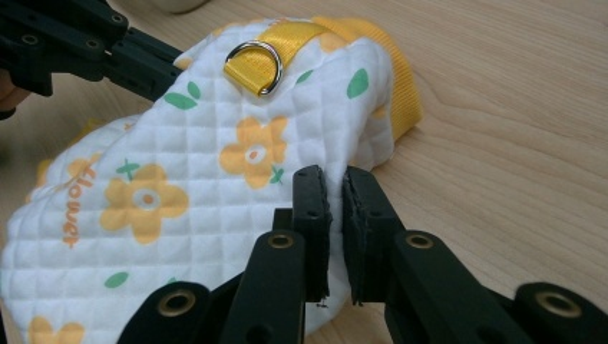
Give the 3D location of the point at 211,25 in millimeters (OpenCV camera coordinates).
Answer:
(-80, -127, 269)

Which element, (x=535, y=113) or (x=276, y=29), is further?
(x=535, y=113)

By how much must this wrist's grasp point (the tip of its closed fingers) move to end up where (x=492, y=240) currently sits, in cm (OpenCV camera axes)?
(7.0, 2.2, 1.7)

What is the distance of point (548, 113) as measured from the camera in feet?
0.501

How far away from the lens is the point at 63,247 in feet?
0.300

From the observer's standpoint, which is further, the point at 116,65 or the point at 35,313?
the point at 116,65

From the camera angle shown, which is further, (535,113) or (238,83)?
(535,113)

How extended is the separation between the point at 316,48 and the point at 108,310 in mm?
100

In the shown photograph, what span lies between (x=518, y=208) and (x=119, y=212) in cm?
15.3

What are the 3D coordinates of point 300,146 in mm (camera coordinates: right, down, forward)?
(-1, -8, 96)

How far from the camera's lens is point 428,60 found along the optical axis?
0.189 metres

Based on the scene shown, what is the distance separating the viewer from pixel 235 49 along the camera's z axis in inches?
4.12

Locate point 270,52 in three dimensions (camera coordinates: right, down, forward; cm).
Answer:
(-1.1, -3.9, 10.1)

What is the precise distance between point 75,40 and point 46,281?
0.113 metres

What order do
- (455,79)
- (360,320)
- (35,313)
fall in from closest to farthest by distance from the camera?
(35,313) < (360,320) < (455,79)

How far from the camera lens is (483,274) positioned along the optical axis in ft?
0.406

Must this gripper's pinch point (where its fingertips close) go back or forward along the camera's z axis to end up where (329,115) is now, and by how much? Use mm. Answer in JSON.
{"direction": "back", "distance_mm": 21}

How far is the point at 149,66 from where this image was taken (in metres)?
0.155

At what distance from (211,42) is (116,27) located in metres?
0.081

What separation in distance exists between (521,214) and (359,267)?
0.320ft

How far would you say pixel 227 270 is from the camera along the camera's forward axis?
0.093 meters

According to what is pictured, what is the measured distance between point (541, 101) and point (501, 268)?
92 millimetres

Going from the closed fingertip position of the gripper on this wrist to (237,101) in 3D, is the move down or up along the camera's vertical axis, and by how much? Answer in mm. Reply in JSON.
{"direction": "up", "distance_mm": 30}

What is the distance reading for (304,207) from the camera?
7.7cm

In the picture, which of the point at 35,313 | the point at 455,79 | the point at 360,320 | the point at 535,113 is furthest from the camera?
the point at 455,79

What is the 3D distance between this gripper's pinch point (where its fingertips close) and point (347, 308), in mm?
52

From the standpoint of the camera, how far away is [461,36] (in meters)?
0.193
